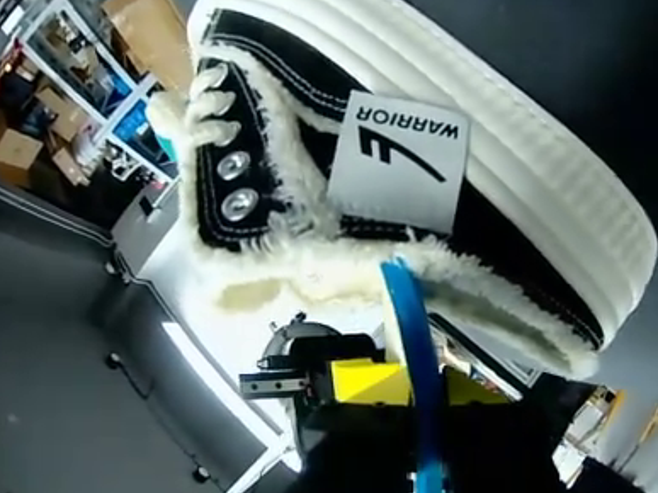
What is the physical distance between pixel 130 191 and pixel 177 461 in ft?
8.892

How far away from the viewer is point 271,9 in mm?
115

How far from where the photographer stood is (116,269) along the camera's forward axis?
3374 mm

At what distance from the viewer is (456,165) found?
91 mm

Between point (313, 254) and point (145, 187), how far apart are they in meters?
3.854

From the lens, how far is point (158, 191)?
3349 mm

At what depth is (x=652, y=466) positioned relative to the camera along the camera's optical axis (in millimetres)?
705

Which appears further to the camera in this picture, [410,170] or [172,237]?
[172,237]

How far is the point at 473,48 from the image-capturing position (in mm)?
89

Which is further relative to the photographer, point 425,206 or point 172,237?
point 172,237

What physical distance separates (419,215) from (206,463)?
3.920 m

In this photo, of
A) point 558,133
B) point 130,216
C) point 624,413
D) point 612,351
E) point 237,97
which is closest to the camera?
point 558,133

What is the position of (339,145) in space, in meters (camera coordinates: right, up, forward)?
(0.002, 0.030, 0.104)

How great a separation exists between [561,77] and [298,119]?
8.4 cm

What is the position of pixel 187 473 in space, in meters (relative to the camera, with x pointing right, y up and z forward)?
(-1.605, -2.262, 2.928)

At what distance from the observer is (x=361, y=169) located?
101 millimetres

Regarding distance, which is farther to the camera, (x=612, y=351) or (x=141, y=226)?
(x=141, y=226)

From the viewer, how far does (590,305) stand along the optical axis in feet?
0.268

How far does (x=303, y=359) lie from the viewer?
0.227m

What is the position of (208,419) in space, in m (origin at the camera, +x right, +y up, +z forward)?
(-1.304, -1.692, 3.163)

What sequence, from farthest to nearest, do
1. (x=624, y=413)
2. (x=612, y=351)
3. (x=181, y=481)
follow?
(x=181, y=481)
(x=624, y=413)
(x=612, y=351)

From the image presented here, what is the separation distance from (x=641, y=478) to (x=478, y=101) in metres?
1.510

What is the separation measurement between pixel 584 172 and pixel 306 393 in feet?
0.654
